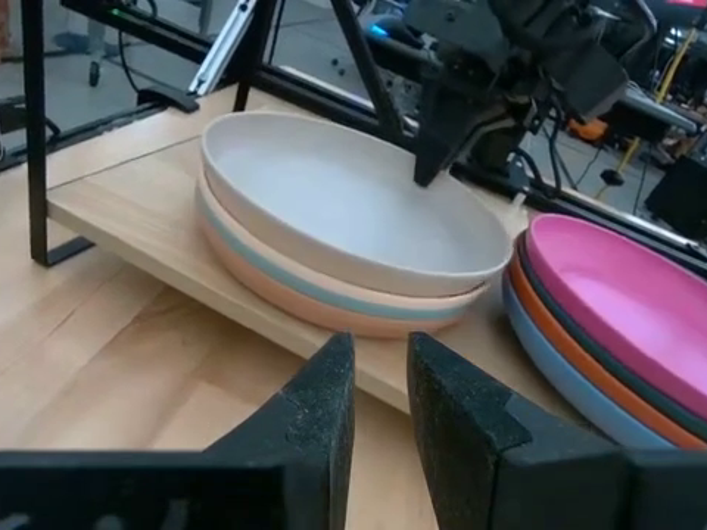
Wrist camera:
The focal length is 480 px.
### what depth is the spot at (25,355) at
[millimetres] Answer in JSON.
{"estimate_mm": 212}

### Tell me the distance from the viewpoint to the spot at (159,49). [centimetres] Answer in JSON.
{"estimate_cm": 66.8}

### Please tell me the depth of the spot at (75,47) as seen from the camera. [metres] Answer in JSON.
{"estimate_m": 2.431}

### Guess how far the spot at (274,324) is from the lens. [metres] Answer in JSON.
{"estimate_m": 0.227}

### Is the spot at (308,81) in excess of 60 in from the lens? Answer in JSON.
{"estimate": false}

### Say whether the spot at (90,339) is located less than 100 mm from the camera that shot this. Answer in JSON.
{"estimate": false}

